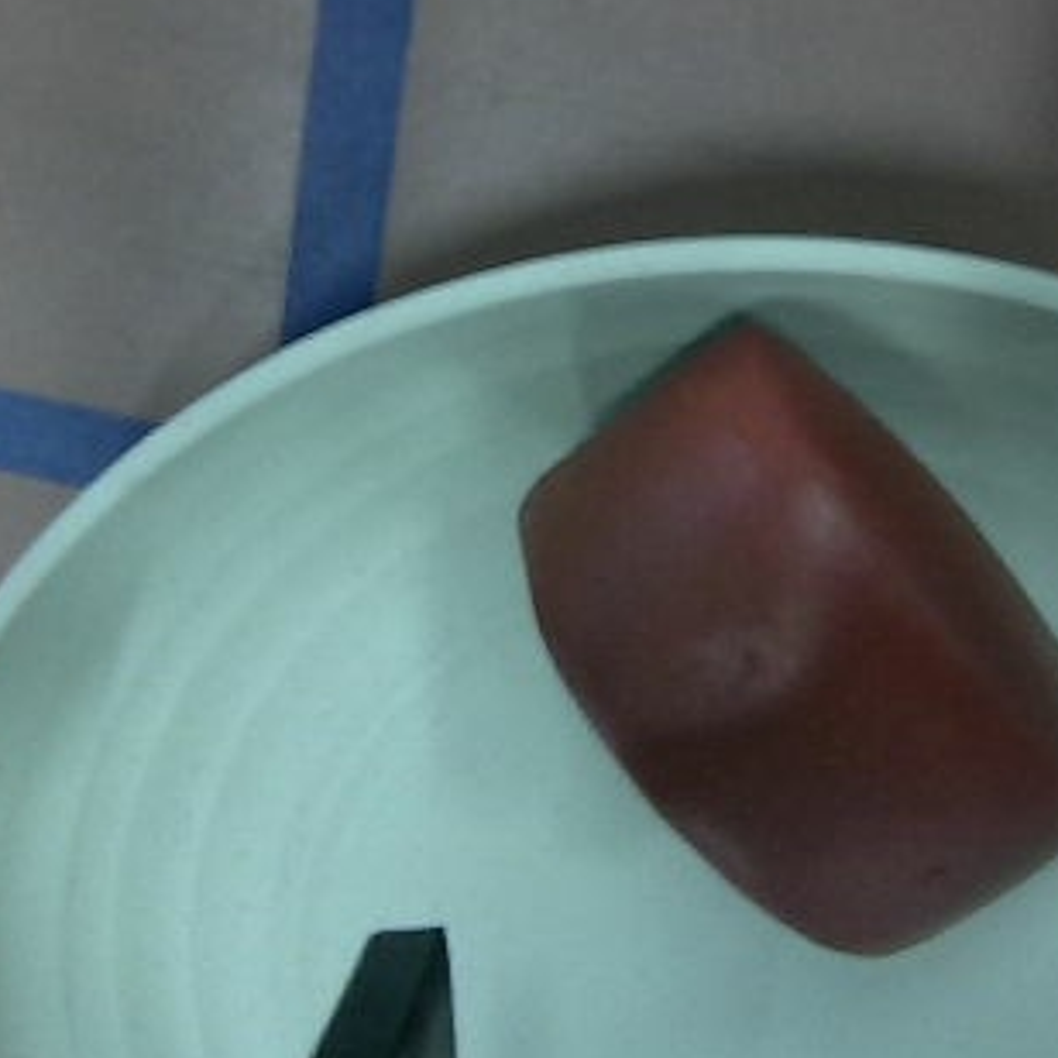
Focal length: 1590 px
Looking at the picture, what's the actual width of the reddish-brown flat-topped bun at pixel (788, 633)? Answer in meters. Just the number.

0.039

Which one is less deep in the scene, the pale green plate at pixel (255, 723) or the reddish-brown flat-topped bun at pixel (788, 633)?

reddish-brown flat-topped bun

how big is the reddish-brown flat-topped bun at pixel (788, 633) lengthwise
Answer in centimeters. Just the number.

5.8

